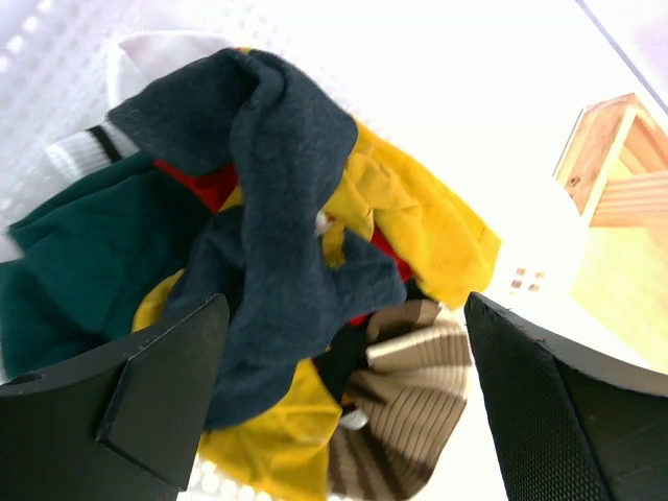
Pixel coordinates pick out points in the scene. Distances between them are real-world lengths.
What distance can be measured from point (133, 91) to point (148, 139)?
0.05 m

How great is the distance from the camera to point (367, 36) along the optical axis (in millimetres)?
334

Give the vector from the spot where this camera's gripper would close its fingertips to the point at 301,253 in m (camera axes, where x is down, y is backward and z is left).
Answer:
(-0.018, -0.042, 0.019)

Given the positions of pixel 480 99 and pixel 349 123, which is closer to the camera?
pixel 349 123

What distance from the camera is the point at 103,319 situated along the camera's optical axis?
203 mm

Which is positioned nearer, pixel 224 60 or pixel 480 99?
pixel 224 60

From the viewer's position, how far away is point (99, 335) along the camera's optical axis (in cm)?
20.5

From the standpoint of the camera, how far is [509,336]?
0.11m

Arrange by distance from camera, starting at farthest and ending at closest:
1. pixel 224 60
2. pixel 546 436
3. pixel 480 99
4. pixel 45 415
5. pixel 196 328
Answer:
pixel 480 99 → pixel 224 60 → pixel 196 328 → pixel 546 436 → pixel 45 415

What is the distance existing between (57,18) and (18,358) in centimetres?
15.4

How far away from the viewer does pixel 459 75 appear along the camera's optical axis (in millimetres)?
375

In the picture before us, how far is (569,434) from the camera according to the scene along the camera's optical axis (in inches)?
3.09

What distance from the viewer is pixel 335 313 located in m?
0.22

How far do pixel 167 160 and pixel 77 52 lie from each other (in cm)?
6.5

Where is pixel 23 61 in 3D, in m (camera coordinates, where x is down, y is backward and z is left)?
(-0.081, -0.172, 0.134)

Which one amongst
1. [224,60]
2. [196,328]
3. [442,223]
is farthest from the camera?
[442,223]

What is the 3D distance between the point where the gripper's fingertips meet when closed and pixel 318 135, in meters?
0.07

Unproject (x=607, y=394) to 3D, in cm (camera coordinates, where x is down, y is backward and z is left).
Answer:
(2.4, -6.7, -4.4)

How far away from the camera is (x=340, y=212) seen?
231mm

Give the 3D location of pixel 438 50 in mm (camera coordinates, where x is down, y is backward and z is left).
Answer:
(-181, -365, -90)

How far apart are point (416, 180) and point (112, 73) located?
0.18 metres

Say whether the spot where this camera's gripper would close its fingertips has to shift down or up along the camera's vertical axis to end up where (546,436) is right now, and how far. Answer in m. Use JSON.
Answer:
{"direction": "down", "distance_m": 0.021}

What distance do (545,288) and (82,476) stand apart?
0.29m

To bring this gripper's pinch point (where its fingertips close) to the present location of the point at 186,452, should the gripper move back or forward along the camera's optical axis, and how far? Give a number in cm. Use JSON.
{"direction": "back", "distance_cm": 3.5}

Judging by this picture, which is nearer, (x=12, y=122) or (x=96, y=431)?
(x=96, y=431)

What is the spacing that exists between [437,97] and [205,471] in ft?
1.10

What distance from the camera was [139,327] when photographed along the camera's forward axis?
0.21 meters
